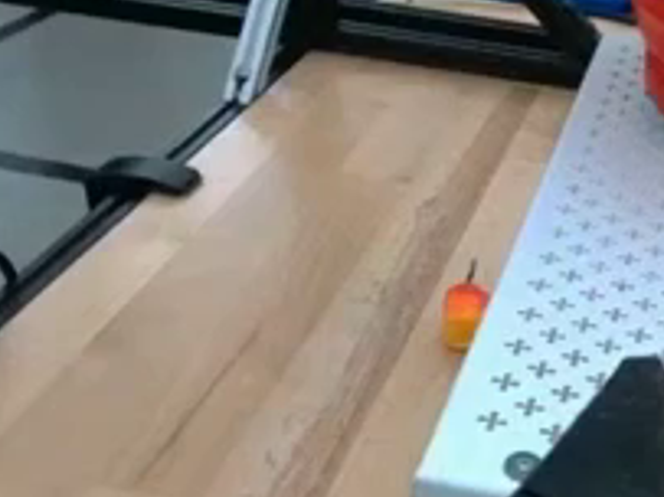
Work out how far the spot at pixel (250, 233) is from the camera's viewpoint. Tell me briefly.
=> Estimated at 610 millimeters.
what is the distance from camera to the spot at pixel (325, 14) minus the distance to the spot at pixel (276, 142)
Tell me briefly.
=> That's about 135 millimeters.
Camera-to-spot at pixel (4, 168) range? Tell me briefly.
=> It's about 2600 millimeters away.
